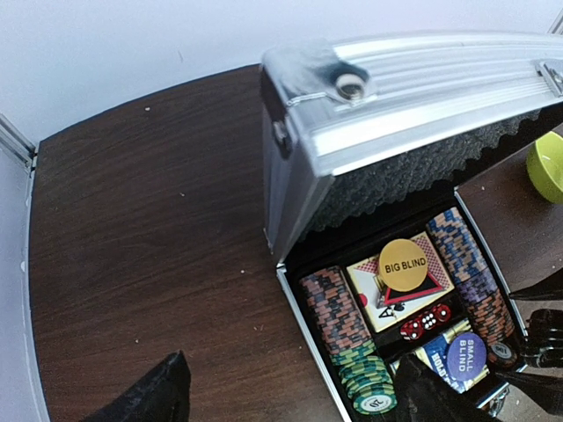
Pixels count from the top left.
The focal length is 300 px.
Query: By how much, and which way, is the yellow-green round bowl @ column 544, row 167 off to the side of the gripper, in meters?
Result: 0.326 m to the right
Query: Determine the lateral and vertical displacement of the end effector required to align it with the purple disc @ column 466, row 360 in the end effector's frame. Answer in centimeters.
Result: 16.2 cm to the right; 12.2 cm down
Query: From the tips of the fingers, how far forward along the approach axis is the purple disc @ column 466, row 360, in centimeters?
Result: 8.6 cm
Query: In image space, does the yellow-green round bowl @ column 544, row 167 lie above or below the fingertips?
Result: above
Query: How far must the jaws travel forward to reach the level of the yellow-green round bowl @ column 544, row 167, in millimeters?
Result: 225 mm
